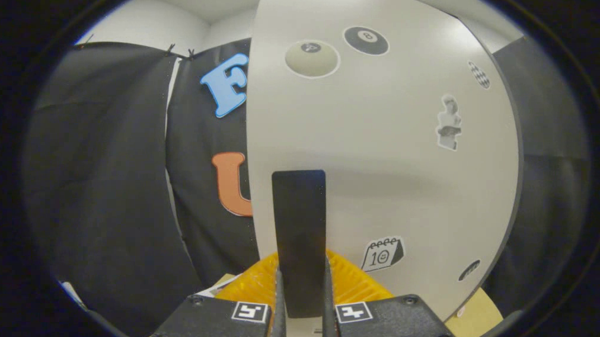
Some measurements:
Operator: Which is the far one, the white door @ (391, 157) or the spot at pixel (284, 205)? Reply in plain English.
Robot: It would be the white door @ (391, 157).
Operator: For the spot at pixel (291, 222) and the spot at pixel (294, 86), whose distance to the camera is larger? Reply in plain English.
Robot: The spot at pixel (294, 86) is further.
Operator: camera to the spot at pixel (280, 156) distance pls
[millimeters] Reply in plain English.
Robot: Somewhere near 149 mm.
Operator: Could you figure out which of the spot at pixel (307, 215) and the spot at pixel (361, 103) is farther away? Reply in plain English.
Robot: The spot at pixel (361, 103) is farther.
